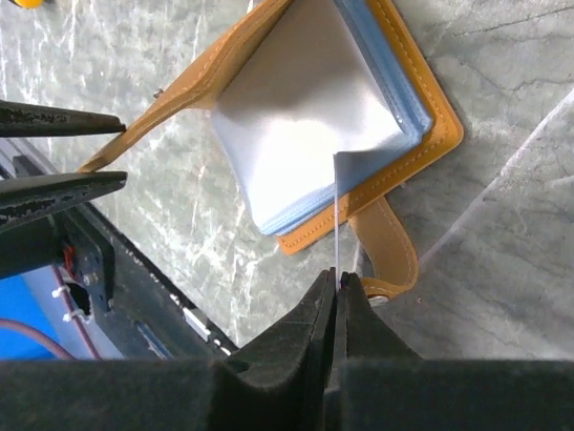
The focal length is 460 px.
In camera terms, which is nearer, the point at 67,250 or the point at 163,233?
the point at 163,233

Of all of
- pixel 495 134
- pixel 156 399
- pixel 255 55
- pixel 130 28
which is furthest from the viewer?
pixel 130 28

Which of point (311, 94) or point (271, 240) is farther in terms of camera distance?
point (271, 240)

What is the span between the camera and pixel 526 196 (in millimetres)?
125

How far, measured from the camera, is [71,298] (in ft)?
1.676

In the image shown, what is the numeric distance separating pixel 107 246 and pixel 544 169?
1.142 ft

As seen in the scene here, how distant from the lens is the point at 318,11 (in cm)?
15.1

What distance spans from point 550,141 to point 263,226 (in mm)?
122

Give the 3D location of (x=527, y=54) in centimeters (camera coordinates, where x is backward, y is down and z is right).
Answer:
(-11.5, -4.4, 6.5)

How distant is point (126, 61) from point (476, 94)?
0.228 m

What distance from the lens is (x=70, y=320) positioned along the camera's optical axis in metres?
0.529

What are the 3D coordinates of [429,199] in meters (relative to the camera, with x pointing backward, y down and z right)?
(-0.151, -0.006, 0.049)

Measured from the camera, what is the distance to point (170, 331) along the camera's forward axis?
0.355m

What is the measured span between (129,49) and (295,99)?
15.7cm

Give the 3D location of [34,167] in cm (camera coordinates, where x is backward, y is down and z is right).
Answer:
(-48.9, -4.7, -24.5)

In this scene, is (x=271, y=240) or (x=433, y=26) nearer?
(x=433, y=26)

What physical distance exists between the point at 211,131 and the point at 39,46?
23.9 centimetres

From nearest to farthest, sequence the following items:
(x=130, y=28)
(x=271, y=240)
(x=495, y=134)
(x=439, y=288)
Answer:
1. (x=495, y=134)
2. (x=439, y=288)
3. (x=271, y=240)
4. (x=130, y=28)

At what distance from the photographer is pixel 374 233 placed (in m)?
0.167

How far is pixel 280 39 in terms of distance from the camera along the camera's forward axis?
168 millimetres

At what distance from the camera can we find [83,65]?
1.118 feet

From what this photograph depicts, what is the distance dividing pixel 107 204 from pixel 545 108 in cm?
33.9

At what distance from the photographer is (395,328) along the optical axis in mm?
179
